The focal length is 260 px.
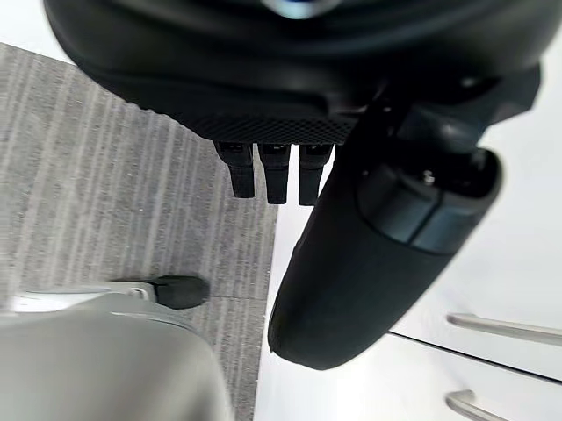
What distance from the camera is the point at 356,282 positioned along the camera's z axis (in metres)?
0.06

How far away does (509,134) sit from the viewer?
21.3 cm

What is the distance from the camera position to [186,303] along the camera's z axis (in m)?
0.54

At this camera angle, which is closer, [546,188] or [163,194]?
[546,188]

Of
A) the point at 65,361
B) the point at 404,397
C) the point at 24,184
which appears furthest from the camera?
the point at 24,184

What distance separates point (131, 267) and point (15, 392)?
505mm

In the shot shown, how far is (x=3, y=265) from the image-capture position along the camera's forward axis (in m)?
0.46

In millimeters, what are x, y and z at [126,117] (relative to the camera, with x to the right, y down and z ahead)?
(-353, -221, 555)

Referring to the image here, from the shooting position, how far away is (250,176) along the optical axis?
150mm

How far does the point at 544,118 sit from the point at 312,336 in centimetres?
24.5

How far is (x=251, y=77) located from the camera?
0.04 metres

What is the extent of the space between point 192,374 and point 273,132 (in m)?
0.11

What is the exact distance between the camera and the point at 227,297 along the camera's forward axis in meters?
0.59

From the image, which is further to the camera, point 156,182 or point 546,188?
point 156,182

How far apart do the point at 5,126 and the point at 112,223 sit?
258 millimetres

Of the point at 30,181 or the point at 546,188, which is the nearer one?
the point at 546,188

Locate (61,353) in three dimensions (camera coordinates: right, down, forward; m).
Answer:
(-0.091, 0.052, 0.102)

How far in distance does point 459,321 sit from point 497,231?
79mm

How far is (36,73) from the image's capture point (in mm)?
501

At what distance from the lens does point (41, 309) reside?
29.2cm

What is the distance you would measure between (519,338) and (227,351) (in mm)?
545

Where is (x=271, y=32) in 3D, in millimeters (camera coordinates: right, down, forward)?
(-3, -28, 39)

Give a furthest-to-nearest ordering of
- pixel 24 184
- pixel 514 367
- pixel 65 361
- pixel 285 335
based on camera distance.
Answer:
pixel 24 184 > pixel 514 367 > pixel 65 361 > pixel 285 335
